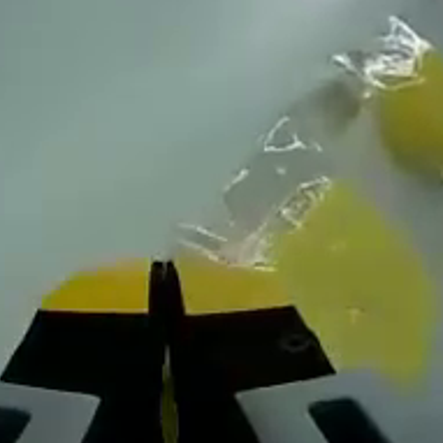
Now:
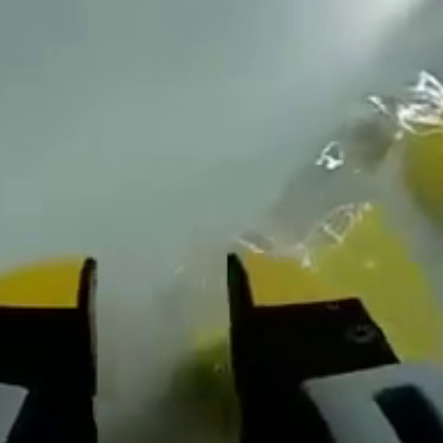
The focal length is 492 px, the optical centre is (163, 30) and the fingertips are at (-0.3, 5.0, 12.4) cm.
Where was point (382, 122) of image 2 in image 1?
[348, 82]
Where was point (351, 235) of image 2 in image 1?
[312, 218]
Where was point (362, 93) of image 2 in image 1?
[328, 51]
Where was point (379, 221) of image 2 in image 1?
[346, 195]
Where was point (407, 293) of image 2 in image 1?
[380, 269]
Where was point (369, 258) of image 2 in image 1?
[334, 240]
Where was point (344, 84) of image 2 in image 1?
[315, 34]
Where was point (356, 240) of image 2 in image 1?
[317, 222]
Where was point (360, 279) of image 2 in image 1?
[322, 266]
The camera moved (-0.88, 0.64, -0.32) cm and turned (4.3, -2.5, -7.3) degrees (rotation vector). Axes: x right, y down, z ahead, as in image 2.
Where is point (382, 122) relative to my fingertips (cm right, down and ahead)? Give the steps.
Same point in image 1: (348, 82)
Lens distortion: too large to triangulate
Depth by eye ≈ 29.2 cm
Right of the camera ≈ 14.2 cm
Down from the camera ≈ 6.0 cm
From the fingertips = (right, down, depth) - fingertips = (14.2, 6.0, 29.2) - (-0.3, 5.0, 12.4) = (14.5, 1.0, 16.8) cm
Between the fingers? no
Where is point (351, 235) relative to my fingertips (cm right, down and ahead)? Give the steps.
Same point in image 1: (312, 218)
Lens distortion: too large to triangulate
Depth by eye ≈ 15.1 cm
Right of the camera ≈ 6.5 cm
Down from the camera ≈ 7.1 cm
From the fingertips = (right, down, depth) - fingertips = (6.5, 7.1, 15.1) - (-0.3, 5.0, 12.4) = (6.8, 2.1, 2.7) cm
Between the fingers? no
